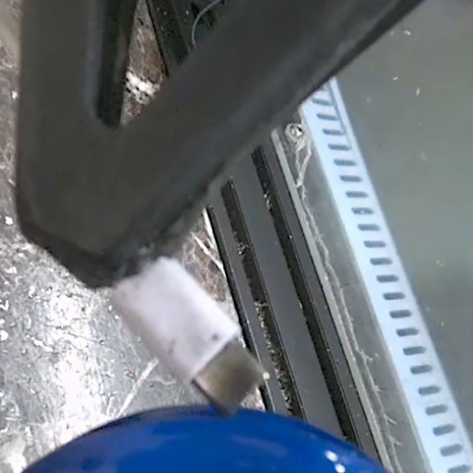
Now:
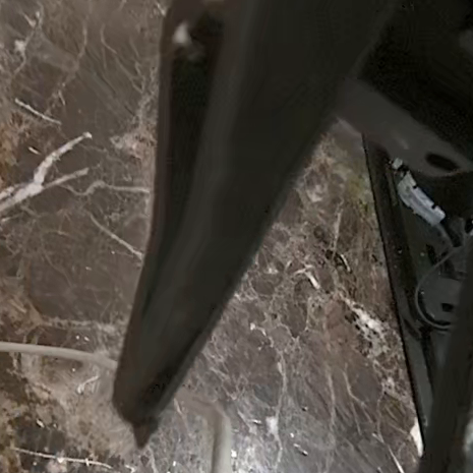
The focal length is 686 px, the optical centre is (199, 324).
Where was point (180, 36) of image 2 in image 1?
moved
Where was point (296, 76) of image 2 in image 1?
moved
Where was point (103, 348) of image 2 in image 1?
out of view
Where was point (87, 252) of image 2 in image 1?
out of view
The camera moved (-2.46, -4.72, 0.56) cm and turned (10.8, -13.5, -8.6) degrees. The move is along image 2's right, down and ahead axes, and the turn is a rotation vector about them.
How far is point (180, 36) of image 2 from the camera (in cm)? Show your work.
Same point in image 1: it moved, so can't triangulate
Estimated depth ≈ 12.9 cm
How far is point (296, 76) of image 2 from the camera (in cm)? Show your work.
Same point in image 1: it moved, so can't triangulate
Estimated depth ≈ 9.4 cm
